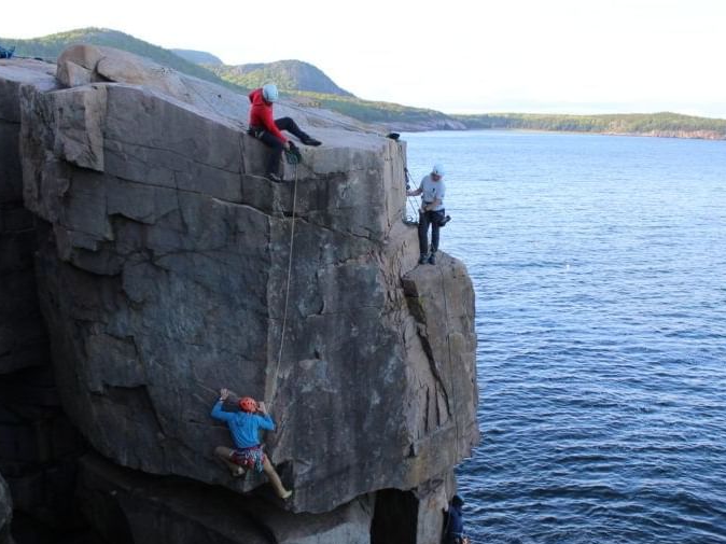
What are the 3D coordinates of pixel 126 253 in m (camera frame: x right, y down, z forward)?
(-4.36, -0.33, 16.14)

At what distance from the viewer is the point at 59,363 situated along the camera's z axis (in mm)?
18707

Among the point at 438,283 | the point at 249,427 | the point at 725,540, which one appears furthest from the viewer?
the point at 725,540

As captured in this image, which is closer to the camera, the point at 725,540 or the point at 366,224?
the point at 366,224

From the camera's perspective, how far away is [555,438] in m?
34.0

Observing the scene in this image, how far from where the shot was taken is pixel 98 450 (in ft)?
60.1

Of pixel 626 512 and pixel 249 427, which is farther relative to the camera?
pixel 626 512

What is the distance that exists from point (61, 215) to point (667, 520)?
72.7 ft

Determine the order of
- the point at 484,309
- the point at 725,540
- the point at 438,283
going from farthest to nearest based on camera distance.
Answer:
the point at 484,309
the point at 725,540
the point at 438,283

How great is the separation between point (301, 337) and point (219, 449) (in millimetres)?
2446

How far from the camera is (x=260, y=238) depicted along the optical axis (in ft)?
49.9

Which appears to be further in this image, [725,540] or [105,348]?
[725,540]

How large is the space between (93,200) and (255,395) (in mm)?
4697

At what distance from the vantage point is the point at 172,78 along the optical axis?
18.0 m

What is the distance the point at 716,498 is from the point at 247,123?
73.2ft

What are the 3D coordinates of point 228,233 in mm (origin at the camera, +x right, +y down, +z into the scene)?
(-2378, -686, 15439)

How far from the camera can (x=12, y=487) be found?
19.2 m

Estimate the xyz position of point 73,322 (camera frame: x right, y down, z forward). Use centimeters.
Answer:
(-572, 101, 1732)

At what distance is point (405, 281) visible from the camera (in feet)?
57.1

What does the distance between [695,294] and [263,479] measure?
46.5 m

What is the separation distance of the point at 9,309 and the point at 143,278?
14.5ft

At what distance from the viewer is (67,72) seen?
1680 centimetres

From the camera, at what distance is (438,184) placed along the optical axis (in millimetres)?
19597
